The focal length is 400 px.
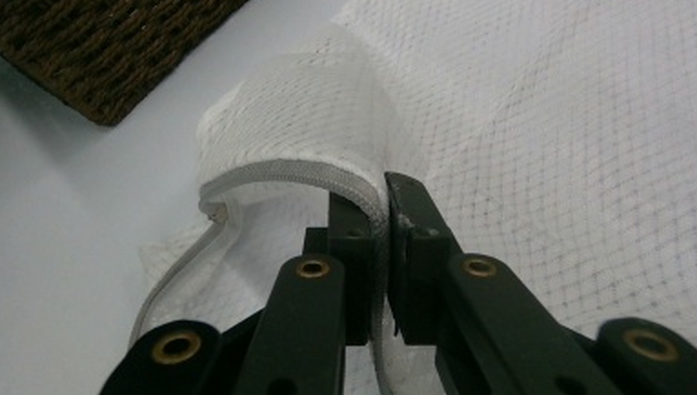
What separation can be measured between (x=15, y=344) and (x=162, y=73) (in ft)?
0.623

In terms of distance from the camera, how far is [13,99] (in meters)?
0.334

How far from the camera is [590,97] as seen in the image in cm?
19.4

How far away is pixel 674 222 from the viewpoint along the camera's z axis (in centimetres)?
15.9

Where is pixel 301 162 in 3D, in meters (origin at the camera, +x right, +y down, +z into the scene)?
(-0.013, -0.009, 0.106)

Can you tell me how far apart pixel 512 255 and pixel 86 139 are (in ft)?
0.960

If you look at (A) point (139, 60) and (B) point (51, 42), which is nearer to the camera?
(B) point (51, 42)

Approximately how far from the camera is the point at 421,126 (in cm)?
21.1

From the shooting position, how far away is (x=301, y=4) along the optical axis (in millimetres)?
289

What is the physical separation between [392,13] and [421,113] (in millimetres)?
88

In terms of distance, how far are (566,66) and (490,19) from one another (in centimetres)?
5.6

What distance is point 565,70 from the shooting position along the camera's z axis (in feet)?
0.671

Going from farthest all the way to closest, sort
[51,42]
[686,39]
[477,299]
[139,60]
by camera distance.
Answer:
[139,60] > [51,42] > [686,39] > [477,299]

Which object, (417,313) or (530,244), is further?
(530,244)

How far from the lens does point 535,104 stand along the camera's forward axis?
0.200m

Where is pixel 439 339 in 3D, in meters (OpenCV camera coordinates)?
(0.018, 0.028, 0.078)

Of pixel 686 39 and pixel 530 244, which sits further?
pixel 686 39

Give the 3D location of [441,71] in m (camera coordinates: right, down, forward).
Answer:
(0.053, -0.072, 0.226)

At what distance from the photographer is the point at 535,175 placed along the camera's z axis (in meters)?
0.183

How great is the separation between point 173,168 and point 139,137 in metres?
0.046

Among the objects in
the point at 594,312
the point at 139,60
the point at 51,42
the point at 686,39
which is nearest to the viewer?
the point at 594,312

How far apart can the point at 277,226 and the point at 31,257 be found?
170 mm

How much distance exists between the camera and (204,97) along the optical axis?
0.271m
